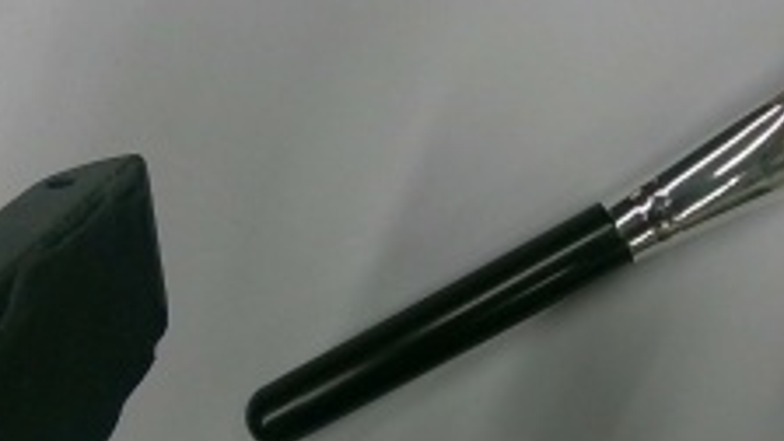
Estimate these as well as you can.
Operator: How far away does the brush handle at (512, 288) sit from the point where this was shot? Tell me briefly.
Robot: The camera is separated from the brush handle at (512, 288) by 13.4 centimetres.
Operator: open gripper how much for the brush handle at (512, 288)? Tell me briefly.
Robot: In reality, the brush handle at (512, 288) is 1.2 centimetres wide.
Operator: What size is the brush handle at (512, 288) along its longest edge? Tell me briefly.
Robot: The length of the brush handle at (512, 288) is about 7.6 centimetres.
